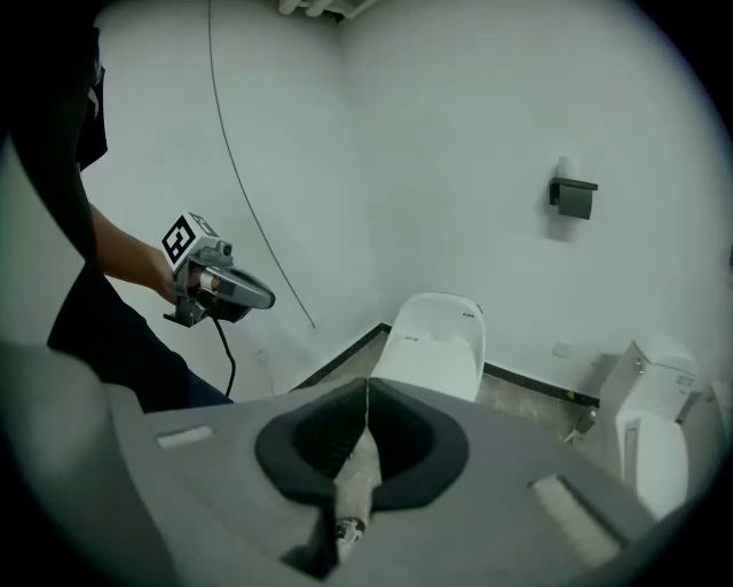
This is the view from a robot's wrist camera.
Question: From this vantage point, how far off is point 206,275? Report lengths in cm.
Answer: I'd estimate 18.9cm.

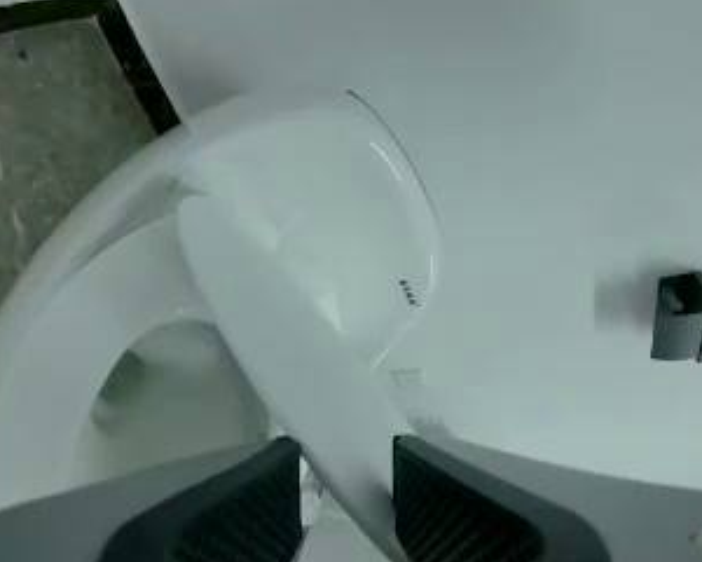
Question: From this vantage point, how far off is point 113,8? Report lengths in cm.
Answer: I'd estimate 61.1cm.

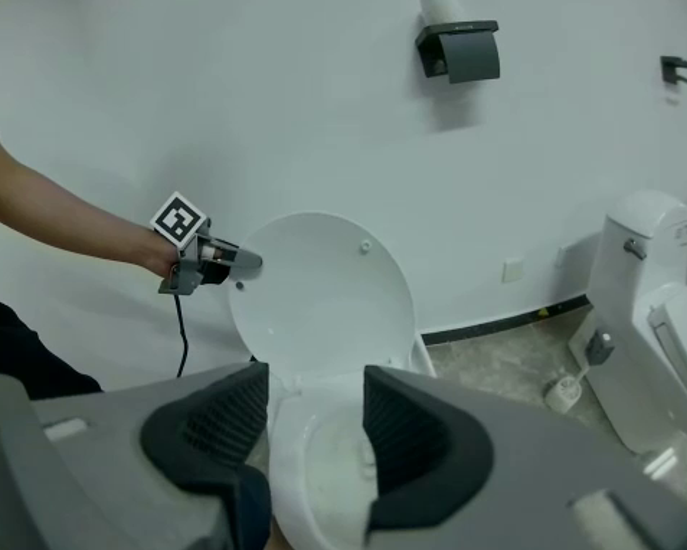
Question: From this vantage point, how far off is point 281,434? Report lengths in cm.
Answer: I'd estimate 43.4cm.

